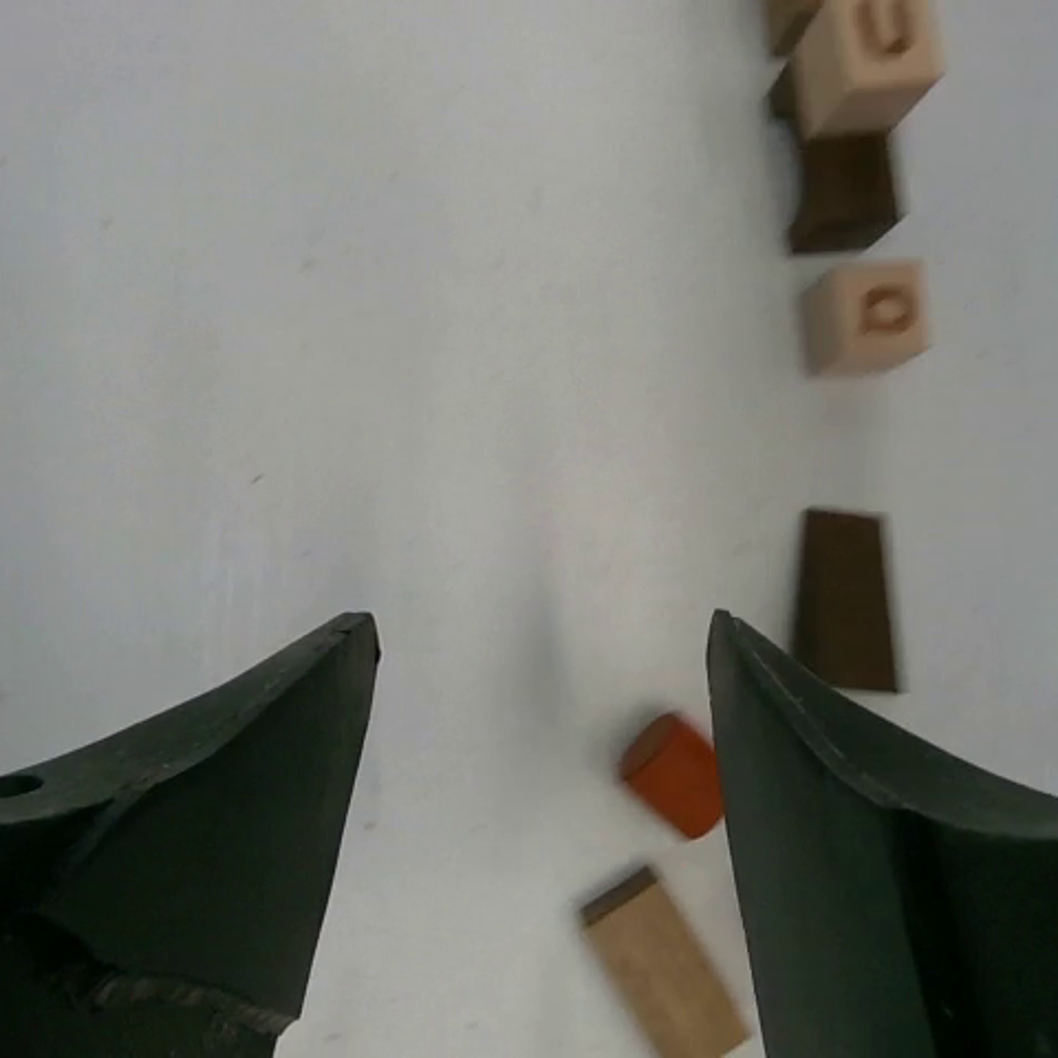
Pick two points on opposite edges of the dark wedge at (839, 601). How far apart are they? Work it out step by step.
Real size ≈ 3.0 cm
Edge pixels: (796, 601), (889, 601)
Size in the image = 889 - 796 = 93 px
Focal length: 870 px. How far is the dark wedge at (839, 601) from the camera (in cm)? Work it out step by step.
Depth = focal length × real size / size in the image = 870 × 3.0 / 93 = 28.1 cm
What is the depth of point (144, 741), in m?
0.090
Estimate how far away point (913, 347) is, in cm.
27.6
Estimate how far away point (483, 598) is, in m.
0.285
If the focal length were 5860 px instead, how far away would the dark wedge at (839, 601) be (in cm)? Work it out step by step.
Depth = focal length × real size / size in the image = 5860 × 3.0 / 93 = 189.0 cm
